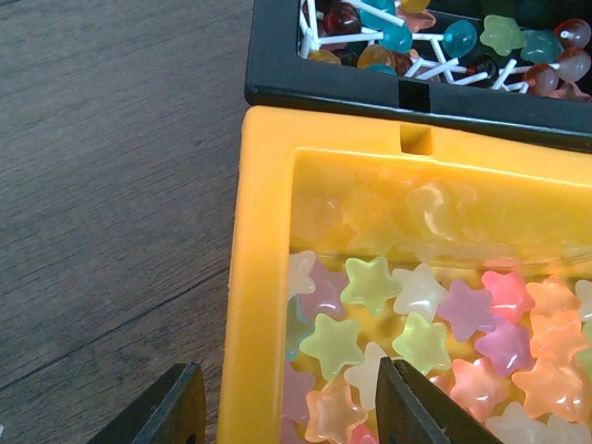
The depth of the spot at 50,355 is 5.3 in.
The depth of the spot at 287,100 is 3.5 in.
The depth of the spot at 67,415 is 5.1 in.
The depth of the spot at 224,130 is 6.7 in.
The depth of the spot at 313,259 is 5.7 in.
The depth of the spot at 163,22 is 7.0 in.
